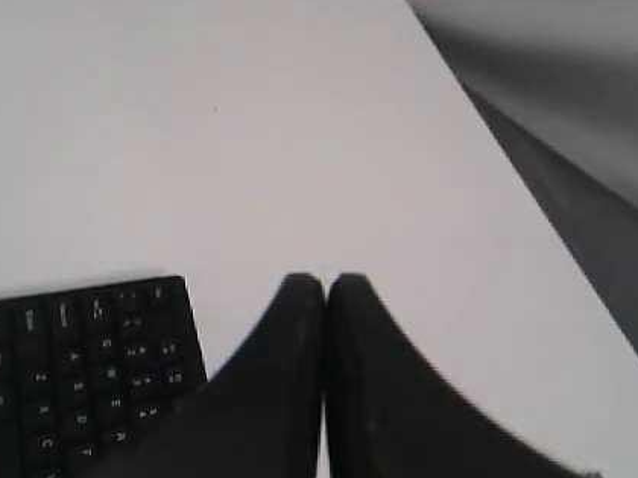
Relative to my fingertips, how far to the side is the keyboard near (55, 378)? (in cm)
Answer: Left 15 centimetres
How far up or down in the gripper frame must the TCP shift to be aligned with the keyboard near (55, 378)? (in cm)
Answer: Down 20 centimetres
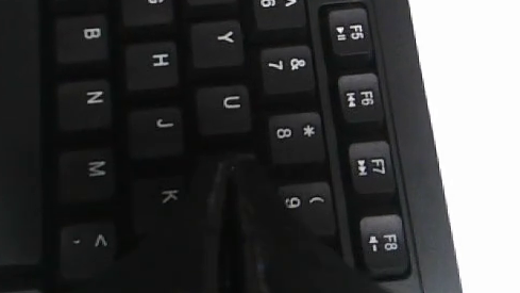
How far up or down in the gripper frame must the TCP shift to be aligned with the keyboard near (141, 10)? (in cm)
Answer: Up 4 centimetres
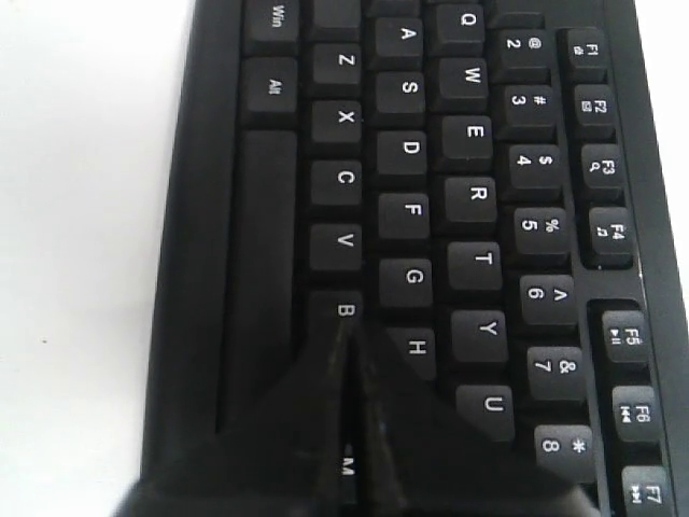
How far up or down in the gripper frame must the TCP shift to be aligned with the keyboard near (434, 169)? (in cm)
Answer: Up 4 centimetres
